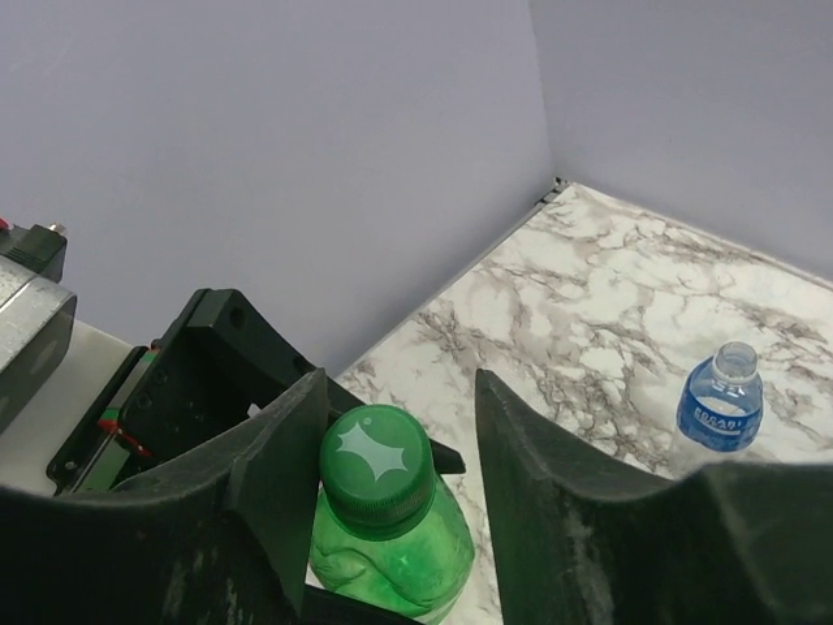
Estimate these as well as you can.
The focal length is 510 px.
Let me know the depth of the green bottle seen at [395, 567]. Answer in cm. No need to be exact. 16
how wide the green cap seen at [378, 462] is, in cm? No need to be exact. 3
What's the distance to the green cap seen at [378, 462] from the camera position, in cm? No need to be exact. 12
